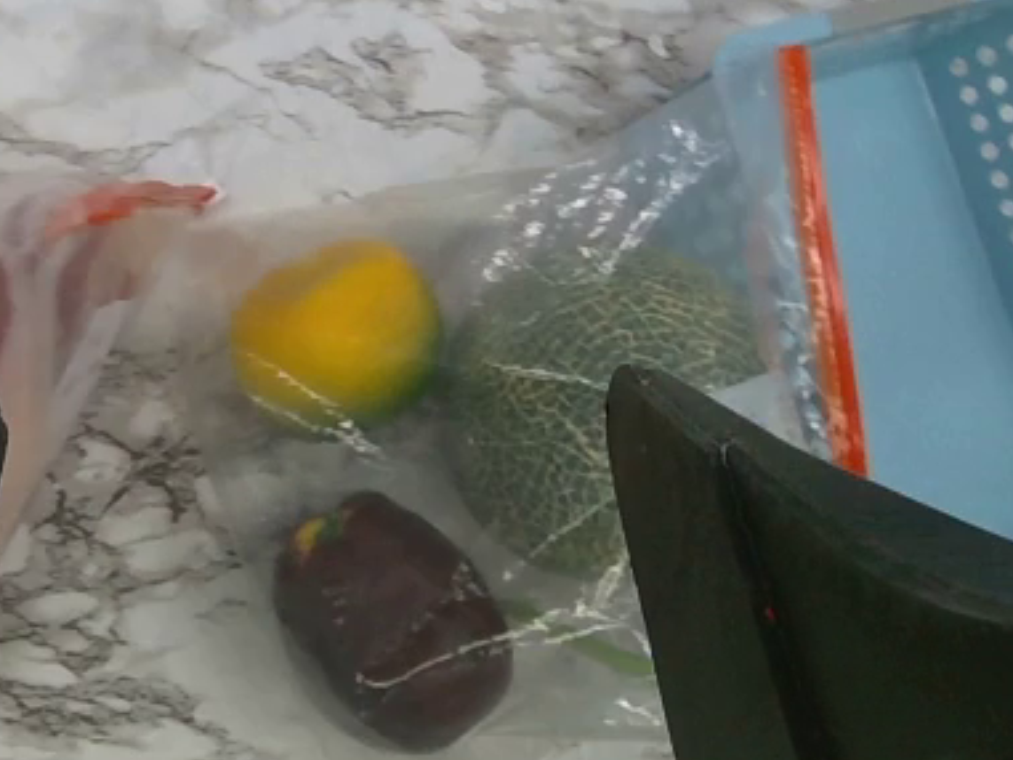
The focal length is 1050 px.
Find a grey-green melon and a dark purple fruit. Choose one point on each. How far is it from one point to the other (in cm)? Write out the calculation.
Grey-green melon: pixel (546, 338), depth ≈ 33.7 cm
Dark purple fruit: pixel (381, 599), depth ≈ 33.5 cm
Gap in the image plane ≈ 9.9 cm
Depth gap = 33.7 - 33.5 = 0.2 cm
Distance = √(gap in the image plane² + depth gap²) = √(9.9² + 0.2²) = 9.9 cm
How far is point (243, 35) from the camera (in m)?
0.425
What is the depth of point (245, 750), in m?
0.378
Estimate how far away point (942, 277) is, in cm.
51.9
